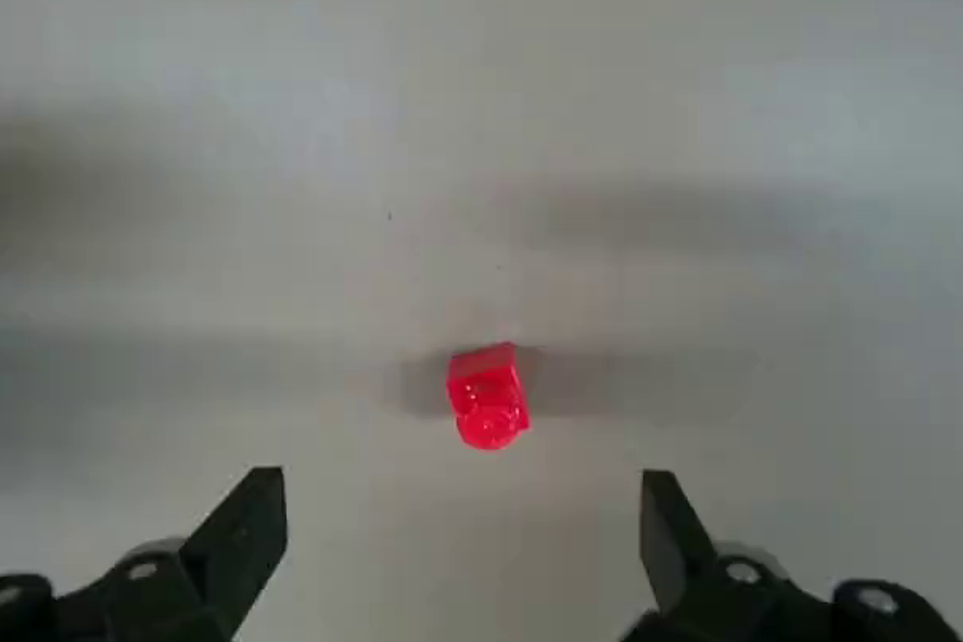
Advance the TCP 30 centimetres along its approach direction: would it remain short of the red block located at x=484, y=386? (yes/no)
no
